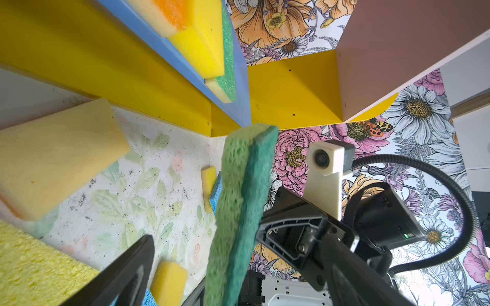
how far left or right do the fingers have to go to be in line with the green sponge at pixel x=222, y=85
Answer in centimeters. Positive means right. -1.7
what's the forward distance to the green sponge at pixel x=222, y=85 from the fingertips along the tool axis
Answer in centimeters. 15.4
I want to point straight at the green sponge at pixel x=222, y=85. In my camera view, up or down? up
